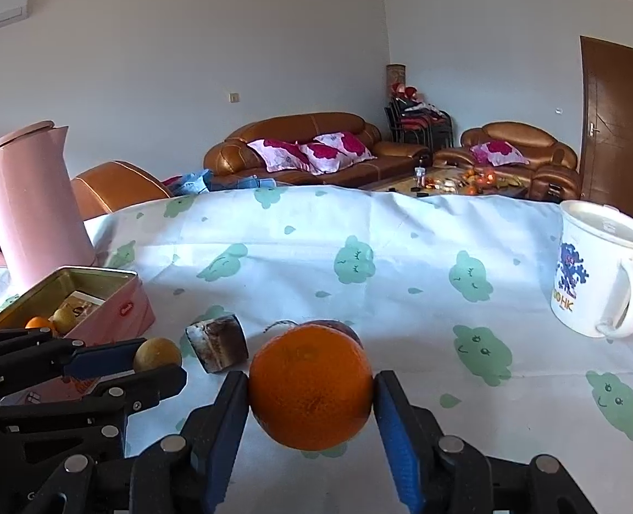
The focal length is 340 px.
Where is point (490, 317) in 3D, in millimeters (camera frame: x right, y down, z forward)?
(149, 48, 258)

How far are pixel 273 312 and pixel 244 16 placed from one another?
3291 millimetres

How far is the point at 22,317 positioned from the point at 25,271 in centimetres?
11.3

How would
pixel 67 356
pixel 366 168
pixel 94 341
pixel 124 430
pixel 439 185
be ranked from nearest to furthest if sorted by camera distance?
pixel 124 430 < pixel 67 356 < pixel 94 341 < pixel 439 185 < pixel 366 168

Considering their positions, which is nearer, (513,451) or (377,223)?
(513,451)

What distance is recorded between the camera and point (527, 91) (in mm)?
3019

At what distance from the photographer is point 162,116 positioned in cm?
232.0

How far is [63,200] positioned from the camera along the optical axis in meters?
0.35

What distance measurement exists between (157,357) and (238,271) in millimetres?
202

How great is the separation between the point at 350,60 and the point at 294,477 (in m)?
4.28

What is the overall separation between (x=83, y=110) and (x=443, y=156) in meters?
3.25

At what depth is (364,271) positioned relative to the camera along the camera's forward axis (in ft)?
1.13

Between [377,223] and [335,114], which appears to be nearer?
[377,223]

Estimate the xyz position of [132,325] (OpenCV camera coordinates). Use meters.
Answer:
(-0.158, 0.056, 0.256)

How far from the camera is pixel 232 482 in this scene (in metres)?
0.14

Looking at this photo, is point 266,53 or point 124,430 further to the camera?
point 266,53

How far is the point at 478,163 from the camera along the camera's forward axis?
2.91 meters

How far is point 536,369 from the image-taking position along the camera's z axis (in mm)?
196

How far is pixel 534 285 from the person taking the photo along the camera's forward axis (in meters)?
0.29

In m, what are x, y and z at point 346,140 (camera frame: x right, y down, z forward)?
(0.282, -1.101, 3.036)

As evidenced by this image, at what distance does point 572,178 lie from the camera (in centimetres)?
242.6

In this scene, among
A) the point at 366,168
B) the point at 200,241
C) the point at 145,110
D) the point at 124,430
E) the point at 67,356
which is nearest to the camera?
the point at 124,430

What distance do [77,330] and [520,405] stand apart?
0.31 meters
